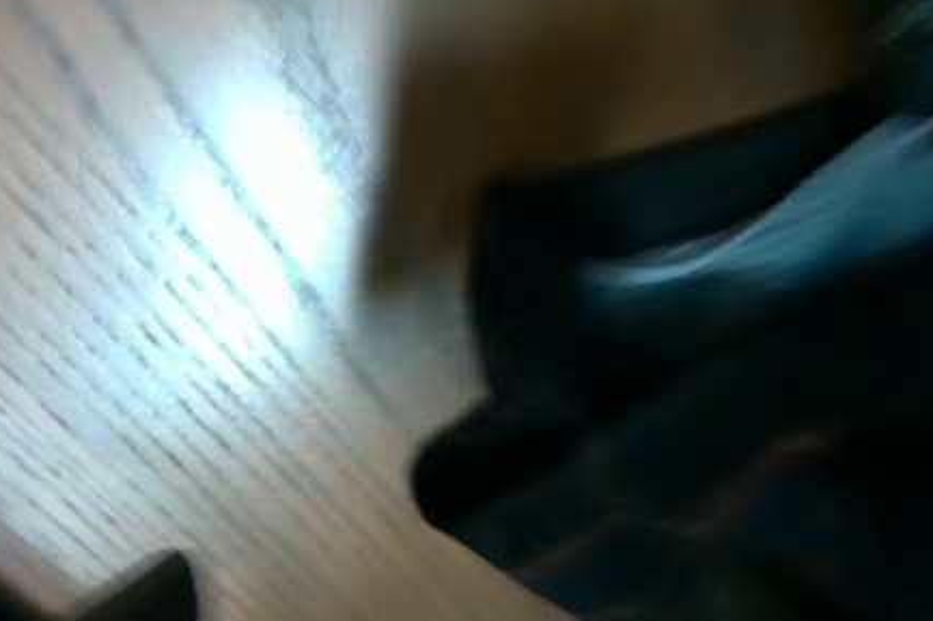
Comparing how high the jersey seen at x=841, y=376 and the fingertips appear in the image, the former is higher.
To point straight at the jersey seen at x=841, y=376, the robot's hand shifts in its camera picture up.
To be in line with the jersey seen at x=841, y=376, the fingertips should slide 7 cm right.
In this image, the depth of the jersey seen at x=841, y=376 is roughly 12 cm.
